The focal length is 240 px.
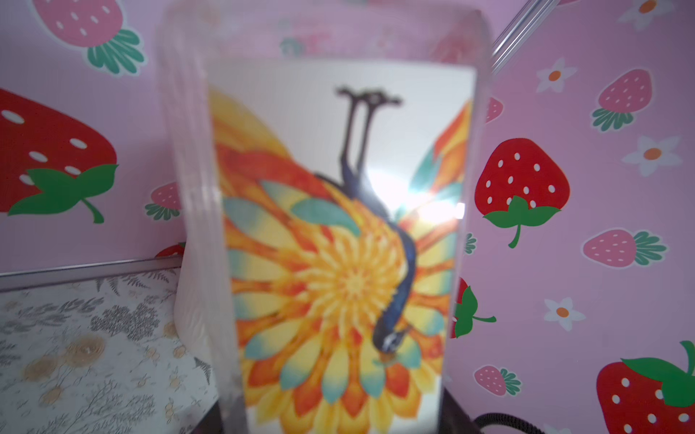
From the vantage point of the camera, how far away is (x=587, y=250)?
468mm

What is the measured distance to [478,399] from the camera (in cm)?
61.2

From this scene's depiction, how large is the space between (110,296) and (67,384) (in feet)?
0.404

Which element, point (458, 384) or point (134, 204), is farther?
point (458, 384)

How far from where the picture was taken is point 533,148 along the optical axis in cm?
51.8

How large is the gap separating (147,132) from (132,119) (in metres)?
0.022

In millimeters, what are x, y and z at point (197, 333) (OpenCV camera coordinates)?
(-216, 151, 374)

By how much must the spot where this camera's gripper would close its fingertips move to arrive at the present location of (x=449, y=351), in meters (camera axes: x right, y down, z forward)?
(0.304, 0.263, 0.565)

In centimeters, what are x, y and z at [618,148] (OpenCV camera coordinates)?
(50.3, -13.5, 43.5)

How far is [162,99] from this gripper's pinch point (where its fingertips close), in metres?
0.372

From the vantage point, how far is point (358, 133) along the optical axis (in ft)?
0.154

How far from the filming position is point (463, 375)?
0.636 metres

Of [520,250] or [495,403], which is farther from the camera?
[495,403]

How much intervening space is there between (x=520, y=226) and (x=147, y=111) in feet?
2.312

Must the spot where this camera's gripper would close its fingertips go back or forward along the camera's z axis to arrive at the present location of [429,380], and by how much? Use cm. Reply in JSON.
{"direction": "back", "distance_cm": 3.4}

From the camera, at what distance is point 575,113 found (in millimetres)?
472

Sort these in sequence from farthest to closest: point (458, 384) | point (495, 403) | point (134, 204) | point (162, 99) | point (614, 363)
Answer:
point (458, 384), point (495, 403), point (614, 363), point (134, 204), point (162, 99)

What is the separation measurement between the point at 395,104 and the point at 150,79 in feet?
1.206

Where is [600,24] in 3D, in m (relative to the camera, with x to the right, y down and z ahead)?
(0.482, -0.350, 0.446)

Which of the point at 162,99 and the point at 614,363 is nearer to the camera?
the point at 162,99

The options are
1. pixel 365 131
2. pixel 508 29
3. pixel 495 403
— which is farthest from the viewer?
pixel 495 403

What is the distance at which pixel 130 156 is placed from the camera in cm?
34.0

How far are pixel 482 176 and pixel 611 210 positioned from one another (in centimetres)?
22.6

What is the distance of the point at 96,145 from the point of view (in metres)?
0.310

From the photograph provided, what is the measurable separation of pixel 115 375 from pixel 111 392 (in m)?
0.020

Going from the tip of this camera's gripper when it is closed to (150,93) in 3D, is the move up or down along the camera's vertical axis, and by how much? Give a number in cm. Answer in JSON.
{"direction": "up", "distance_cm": 20.7}

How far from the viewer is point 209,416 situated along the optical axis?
0.064 meters
